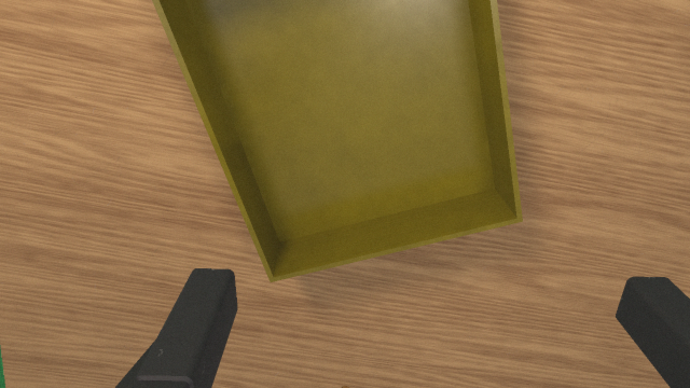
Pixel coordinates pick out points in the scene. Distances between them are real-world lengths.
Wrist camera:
A straight line from the point at <582, 305> to the point at <327, 275> would be 250 millimeters long.
The depth of the bin seen at <352, 121> is 365 millimeters.
The estimated distance from the point at <317, 83> to the bin seen at <352, 121> is 39 millimeters.
In the real scene, the point at <211, 150> and the point at <242, 326> are separated by 181 millimeters, point to point.
The camera is separated from the point at <242, 326> by 455 millimeters.
Between the point at <584, 321> and the point at <294, 132>, the distance is 341 millimeters.
Of the point at <582, 305> and the point at <294, 132>, the more distant from the viewpoint is the point at <582, 305>.
Relative to the camera, the point at <584, 321> sits at a depth of 465 millimeters.
